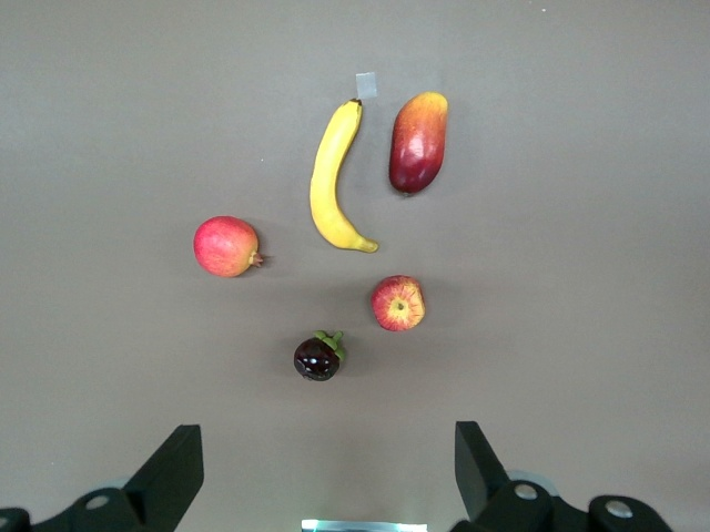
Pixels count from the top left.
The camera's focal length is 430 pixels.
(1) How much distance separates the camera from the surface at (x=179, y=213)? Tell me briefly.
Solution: Around 22.6 in.
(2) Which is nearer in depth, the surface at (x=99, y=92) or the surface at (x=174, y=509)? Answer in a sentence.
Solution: The surface at (x=174, y=509) is closer.
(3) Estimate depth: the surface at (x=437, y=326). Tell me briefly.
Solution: About 23.5 in from the camera.
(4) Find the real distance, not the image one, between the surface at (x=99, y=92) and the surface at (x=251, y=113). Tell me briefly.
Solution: Best guess: 7.7 in.
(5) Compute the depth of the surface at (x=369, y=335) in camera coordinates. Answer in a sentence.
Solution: It's roughly 23.7 in from the lens.
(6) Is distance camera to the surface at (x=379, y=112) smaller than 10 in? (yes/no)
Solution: no
